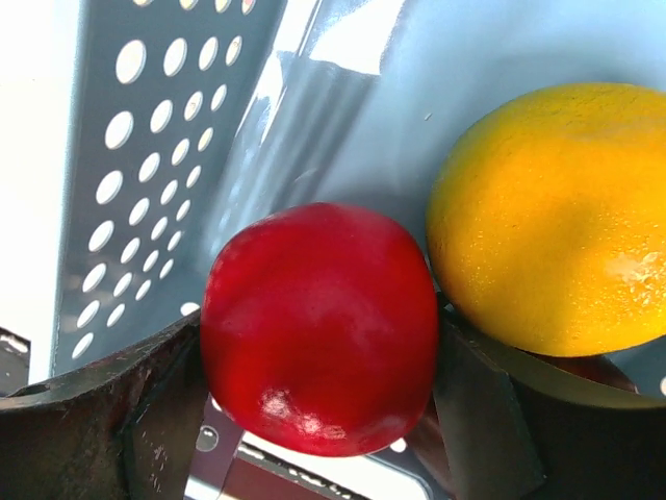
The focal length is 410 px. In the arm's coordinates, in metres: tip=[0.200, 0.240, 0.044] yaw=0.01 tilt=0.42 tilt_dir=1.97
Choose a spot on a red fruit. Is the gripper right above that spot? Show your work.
Red fruit: pixel (319, 307)
Where the gripper would land: (322, 308)
Error right in the image ≈ 0.006 m
Error up in the image ≈ 0.027 m
Image right, in the arm's axes = (cos(yaw), sin(yaw)) = (cos(0.01), sin(0.01)) = (1.000, 0.010)
Image up, in the arm's axes = (-sin(yaw), cos(yaw)) = (-0.010, 1.000)
Move = error right · image right + error up · image up = 0.006 · (1.000, 0.010) + 0.027 · (-0.010, 1.000) = (0.006, 0.027) m
New position = tip + move = (0.200, 0.240) + (0.006, 0.027) = (0.206, 0.267) m
Length of the move = √(0.006² + 0.027²) = 0.028 m
Lined up (within 0.02 m)? 0.028 ≥ 0.02, so no
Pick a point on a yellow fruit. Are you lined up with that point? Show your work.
Yellow fruit: pixel (546, 224)
Where the gripper would land: (322, 308)
Error right in the image ≈ 0.059 m
Error up in the image ≈ 0.050 m
Image right, in the arm's axes = (cos(yaw), sin(yaw)) = (cos(0.01), sin(0.01)) = (1.000, 0.010)
Image up, in the arm's axes = (-sin(yaw), cos(yaw)) = (-0.010, 1.000)
Move = error right · image right + error up · image up = 0.059 · (1.000, 0.010) + 0.050 · (-0.010, 1.000) = (0.058, 0.051) m
New position = tip + move = (0.200, 0.240) + (0.058, 0.051) = (0.258, 0.291) m
Length of the move = √(0.058² + 0.051²) = 0.077 m
Lined up (within 0.02 m)? 0.077 ≥ 0.02, so no
